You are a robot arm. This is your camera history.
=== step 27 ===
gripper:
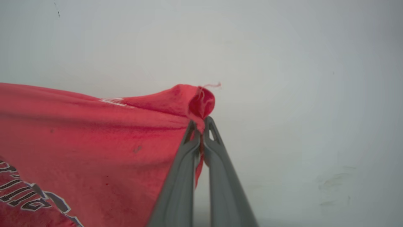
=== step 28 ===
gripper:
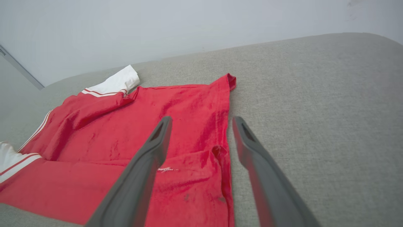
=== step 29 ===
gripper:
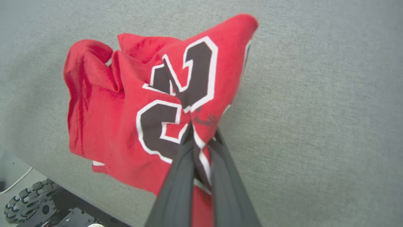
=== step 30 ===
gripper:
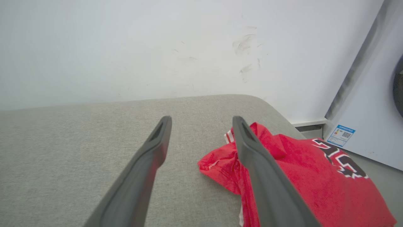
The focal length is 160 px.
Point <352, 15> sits 53 centimeters from the camera.
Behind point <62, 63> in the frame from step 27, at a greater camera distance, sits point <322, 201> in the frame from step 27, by 10 centimeters.
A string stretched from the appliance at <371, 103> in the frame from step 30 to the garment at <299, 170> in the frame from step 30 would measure 67 centimeters.
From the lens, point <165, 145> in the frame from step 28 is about 9 centimeters away.
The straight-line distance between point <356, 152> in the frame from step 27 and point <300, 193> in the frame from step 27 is 18 centimeters.
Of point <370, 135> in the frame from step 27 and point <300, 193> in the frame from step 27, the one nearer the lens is point <370, 135> in the frame from step 27.
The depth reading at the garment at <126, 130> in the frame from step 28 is 25 centimeters.
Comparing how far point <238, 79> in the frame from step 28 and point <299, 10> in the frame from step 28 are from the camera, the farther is point <299, 10> in the frame from step 28.
